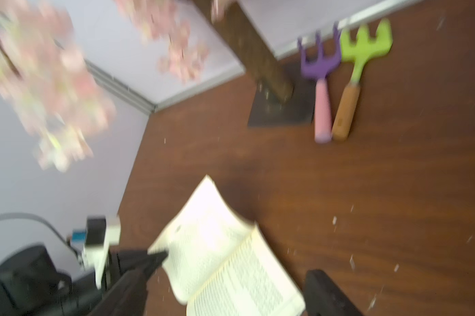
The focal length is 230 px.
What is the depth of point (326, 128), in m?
0.369
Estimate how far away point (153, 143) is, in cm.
79.0
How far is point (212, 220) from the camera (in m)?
0.395
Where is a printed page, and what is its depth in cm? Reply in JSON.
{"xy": [205, 232], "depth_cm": 40.0}
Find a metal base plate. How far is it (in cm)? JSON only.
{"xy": [269, 113], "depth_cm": 48.0}
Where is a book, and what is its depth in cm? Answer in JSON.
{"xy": [238, 291], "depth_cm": 36.9}
